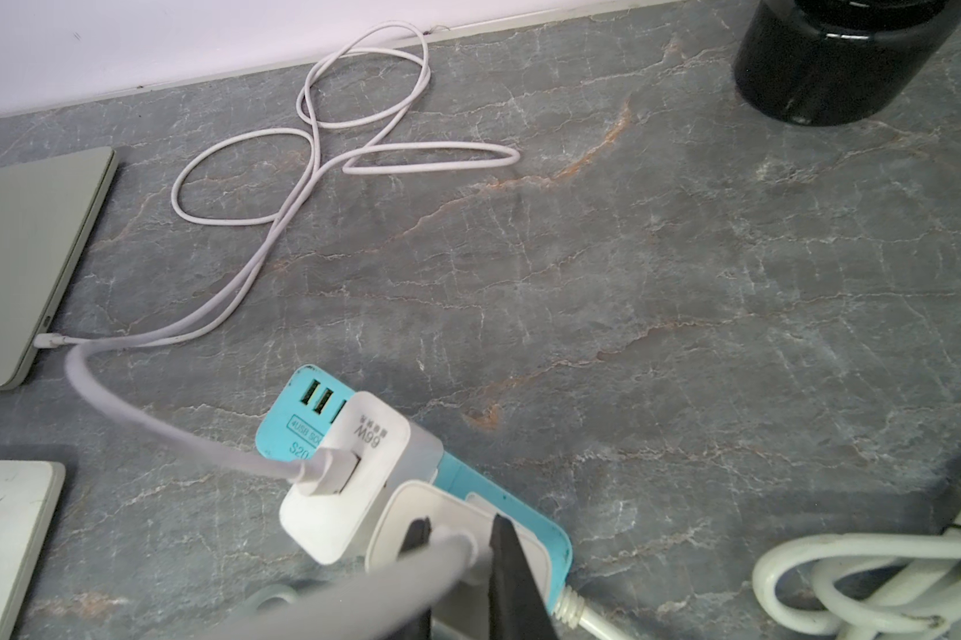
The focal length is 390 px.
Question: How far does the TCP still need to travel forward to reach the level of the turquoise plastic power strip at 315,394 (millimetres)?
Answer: 102 mm.

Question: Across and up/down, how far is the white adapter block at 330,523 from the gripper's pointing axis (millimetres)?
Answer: 41 mm left, 24 mm down.

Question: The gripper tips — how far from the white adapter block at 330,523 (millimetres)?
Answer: 54 mm.

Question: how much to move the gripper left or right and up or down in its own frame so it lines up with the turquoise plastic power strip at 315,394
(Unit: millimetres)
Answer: 73 mm left, 31 mm down.

